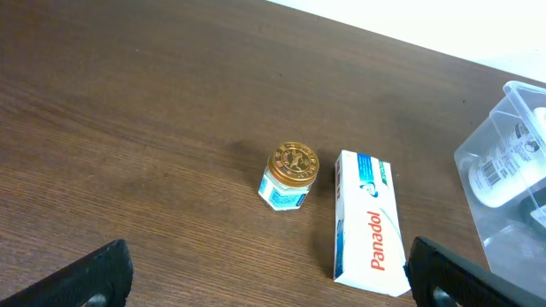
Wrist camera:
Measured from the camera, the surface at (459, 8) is 51.2 centimetres away.
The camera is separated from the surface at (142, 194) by 23.7 centimetres.
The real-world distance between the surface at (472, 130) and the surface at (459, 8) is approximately 26.1 centimetres.
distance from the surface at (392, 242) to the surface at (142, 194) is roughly 20.4 centimetres
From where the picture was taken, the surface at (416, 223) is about 27.6 centimetres away.
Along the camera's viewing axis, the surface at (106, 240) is 20.7 centimetres out.
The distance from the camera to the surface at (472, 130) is 40.2 centimetres.
